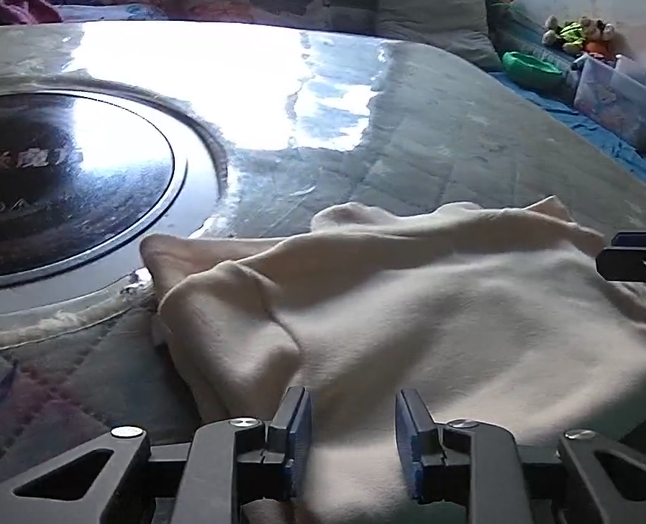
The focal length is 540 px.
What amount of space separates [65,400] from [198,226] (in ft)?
0.42

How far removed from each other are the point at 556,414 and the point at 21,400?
0.626 ft

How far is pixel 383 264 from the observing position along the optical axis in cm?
24.8

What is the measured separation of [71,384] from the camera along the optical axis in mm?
174

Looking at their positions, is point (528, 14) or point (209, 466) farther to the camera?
point (528, 14)

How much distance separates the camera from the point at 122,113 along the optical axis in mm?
361

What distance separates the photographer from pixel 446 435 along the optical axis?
4.06 inches

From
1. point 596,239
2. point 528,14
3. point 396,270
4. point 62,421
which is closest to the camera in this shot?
point 62,421

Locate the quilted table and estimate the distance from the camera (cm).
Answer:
[422,111], 49.9 cm

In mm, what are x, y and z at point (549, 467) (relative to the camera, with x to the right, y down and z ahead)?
(41, 38, 86)

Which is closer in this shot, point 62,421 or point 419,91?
point 62,421

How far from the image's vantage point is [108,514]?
6.8cm

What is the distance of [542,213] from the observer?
0.34 m

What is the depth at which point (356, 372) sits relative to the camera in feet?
0.59

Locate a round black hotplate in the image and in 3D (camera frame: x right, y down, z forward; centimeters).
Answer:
[5,182], at (-18.2, -4.5, 26.3)

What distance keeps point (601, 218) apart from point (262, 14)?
169.7 centimetres

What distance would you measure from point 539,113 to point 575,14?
2.07 metres

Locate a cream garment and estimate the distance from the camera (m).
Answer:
(443, 311), 0.217 m

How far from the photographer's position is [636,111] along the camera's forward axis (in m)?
1.76

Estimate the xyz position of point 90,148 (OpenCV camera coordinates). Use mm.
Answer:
(-149, -72, 312)
